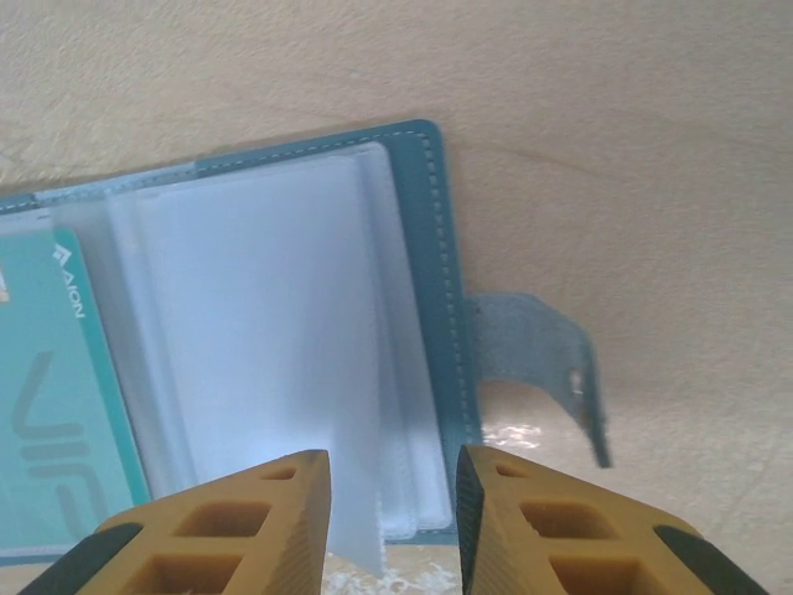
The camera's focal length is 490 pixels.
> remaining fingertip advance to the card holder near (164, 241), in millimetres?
43 mm forward.
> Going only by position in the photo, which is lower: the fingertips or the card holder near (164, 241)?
The fingertips are lower in the photo.
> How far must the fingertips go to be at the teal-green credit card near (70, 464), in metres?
About 0.099 m straight-line.
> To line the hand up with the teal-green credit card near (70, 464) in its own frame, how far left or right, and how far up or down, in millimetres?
Go 90 mm to the left and 29 mm down.
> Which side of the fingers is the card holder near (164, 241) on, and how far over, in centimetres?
Maybe 5.8 cm to the left.
